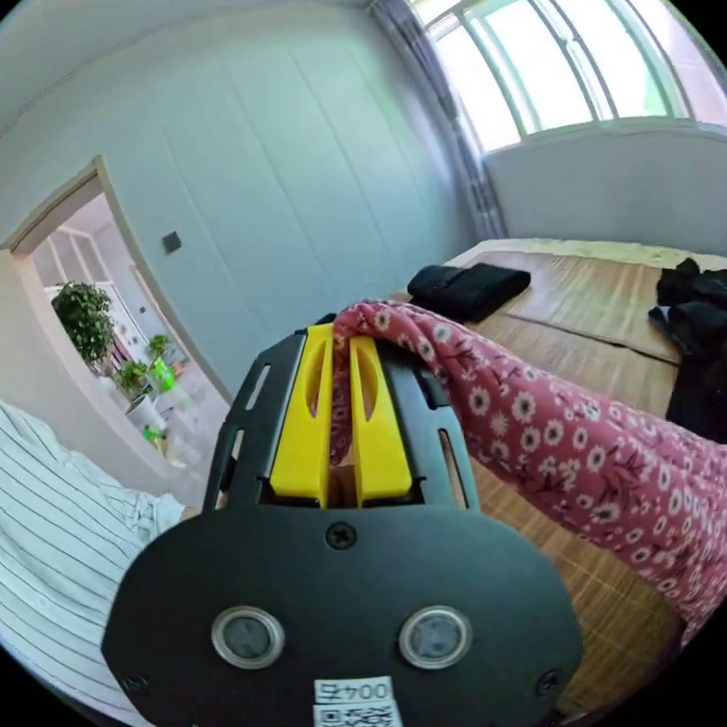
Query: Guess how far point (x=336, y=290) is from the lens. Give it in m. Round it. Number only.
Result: 2.2
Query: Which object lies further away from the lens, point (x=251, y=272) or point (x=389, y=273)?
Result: point (x=389, y=273)
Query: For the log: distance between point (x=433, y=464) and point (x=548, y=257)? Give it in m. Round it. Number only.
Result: 1.6
